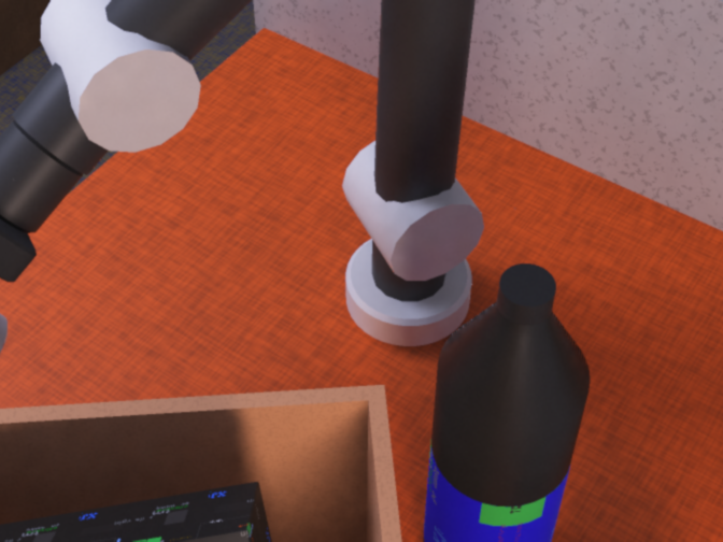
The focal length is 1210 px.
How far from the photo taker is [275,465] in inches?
29.40

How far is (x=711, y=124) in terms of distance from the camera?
1018mm

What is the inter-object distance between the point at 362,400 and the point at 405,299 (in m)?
0.29

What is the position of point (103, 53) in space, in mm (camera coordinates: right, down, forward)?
(-157, -133, 733)

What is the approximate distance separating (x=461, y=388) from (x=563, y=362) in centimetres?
5.8

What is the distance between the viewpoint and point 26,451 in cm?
71.3

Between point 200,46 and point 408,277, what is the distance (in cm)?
26.7

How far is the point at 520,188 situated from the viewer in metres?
1.12

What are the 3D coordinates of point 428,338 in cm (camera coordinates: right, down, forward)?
(5.5, 5.5, 99.3)

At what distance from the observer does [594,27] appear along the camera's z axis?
1.02m

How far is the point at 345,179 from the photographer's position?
0.95 metres

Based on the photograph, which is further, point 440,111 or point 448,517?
point 440,111

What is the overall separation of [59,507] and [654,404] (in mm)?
472

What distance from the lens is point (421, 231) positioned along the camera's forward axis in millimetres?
902

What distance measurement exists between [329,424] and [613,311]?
0.39 meters

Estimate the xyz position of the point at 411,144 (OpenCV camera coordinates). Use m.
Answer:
(0.036, -0.090, 0.857)

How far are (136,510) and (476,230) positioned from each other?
0.39 meters

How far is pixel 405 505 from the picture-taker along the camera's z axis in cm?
90.5

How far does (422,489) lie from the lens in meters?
0.91
